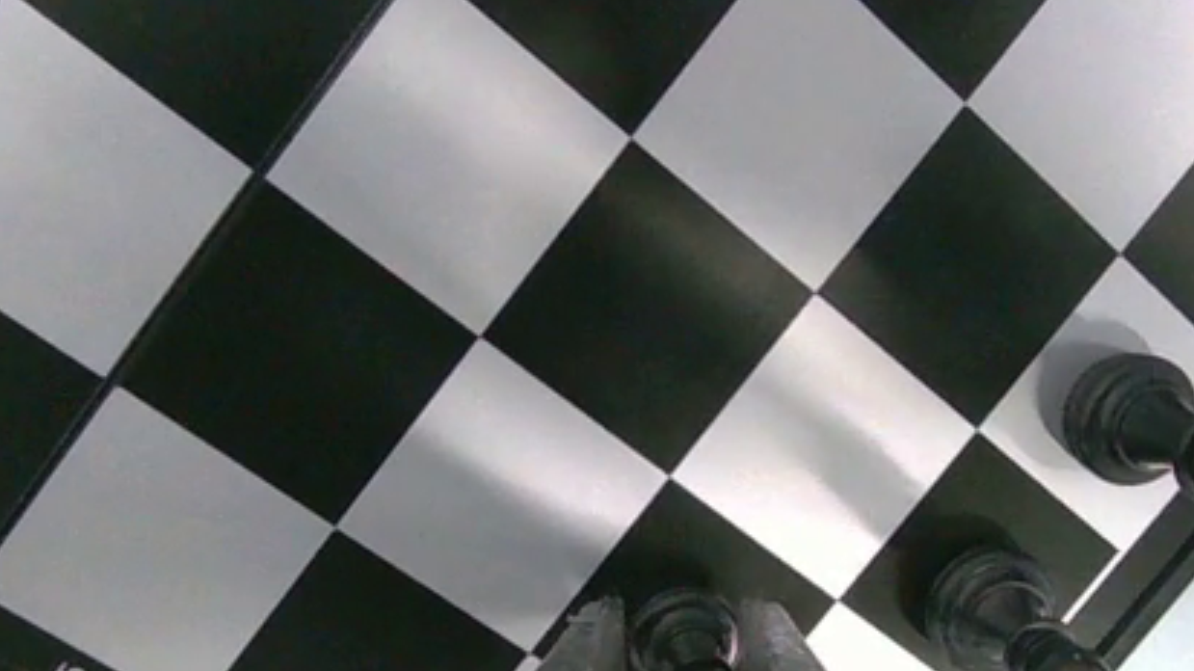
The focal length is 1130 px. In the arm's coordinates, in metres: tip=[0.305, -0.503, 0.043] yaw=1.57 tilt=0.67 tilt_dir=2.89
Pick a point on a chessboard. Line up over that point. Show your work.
Chessboard: at (359, 224)
Where the gripper would land: (677, 603)
Offset right in the picture ≈ -0.038 m
Offset up in the picture ≈ 0.050 m
Picture right, in the arm's axes = (cos(yaw), sin(yaw)) = (cos(1.57), sin(1.57)) = (0.001, 1.000)
Picture up, in the arm's axes = (-sin(yaw), cos(yaw)) = (-1.000, 0.001)
Move = offset right * picture right + offset up * picture up = -0.038 * (0.001, 1.000) + 0.050 * (-1.000, 0.001) = (-0.050, -0.038) m
New position = tip + move = (0.305, -0.503) + (-0.050, -0.038) = (0.255, -0.541) m
Distance to move = sqrt((-0.050)^2 + (-0.038)^2) = 0.063 m
Lined up already (within 0.02 m)? 0.063 >= 0.02, so no
